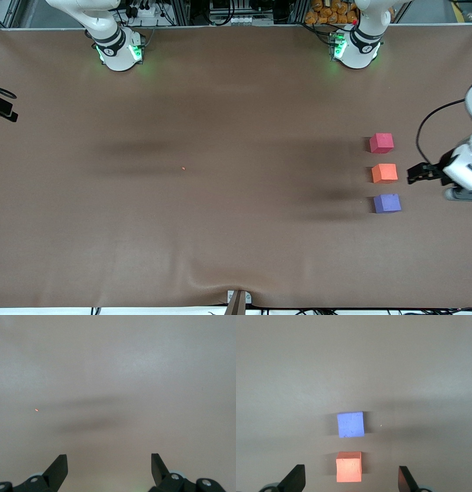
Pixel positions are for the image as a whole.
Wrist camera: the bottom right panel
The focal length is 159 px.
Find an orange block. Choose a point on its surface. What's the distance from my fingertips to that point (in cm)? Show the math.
Where the fingertips would meet: pixel (352, 474), depth ≈ 16.4 cm
Orange block: pixel (349, 466), depth ≈ 39.6 cm
Ahead = object depth - fingertip depth = 39.6 - 16.4 = 23.2 cm
Right of the fingertips ≈ -2.2 cm
Down from the fingertips ≈ 6.8 cm
Total distance = sqrt(ahead^2 + right^2 + down^2) = sqrt(23.2^2 + (-2.2)^2 + 6.8^2) = 24.3 cm
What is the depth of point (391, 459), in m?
0.451
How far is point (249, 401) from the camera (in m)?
0.435
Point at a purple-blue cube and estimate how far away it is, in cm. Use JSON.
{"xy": [351, 424], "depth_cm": 38.4}
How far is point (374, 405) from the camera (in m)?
0.437
